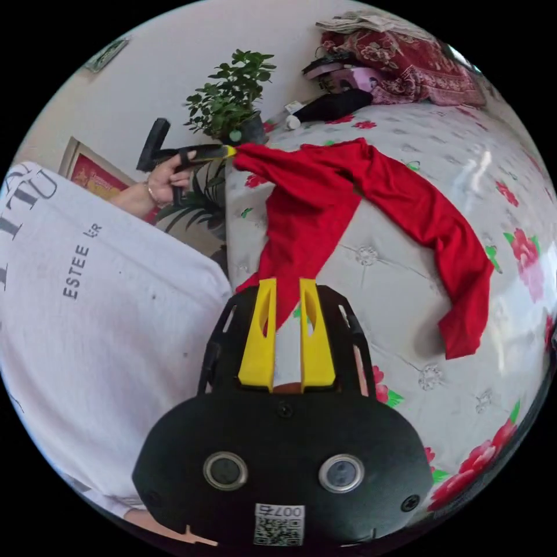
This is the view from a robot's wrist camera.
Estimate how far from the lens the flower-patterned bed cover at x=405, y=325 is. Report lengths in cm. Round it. Roughly 17 cm
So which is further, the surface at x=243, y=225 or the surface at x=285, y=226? The surface at x=243, y=225
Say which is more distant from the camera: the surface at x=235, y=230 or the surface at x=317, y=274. The surface at x=235, y=230
